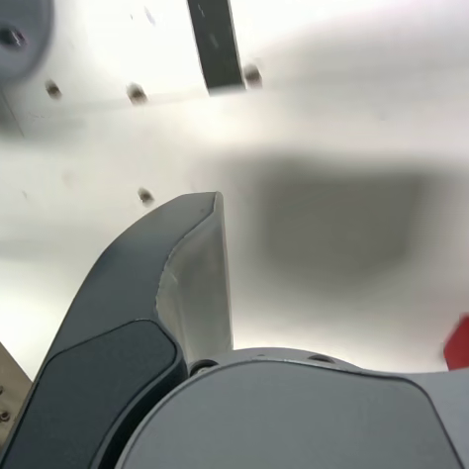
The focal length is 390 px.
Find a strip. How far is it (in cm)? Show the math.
Pixel: (214, 39)
Opposite edges: (196, 45), (234, 38)
Apparent span = √((234 - 196)² + (45 - 38)²) = 39 px
Physical span ≈ 1.9 cm
Depth = focal length × physical span / apparent span = 390 × 1.9 / 39 = 19.0 cm
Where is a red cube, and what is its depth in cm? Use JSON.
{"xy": [468, 340], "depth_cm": 25.7}
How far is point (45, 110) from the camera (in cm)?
22.8
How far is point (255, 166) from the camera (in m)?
0.224
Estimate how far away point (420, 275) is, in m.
0.247
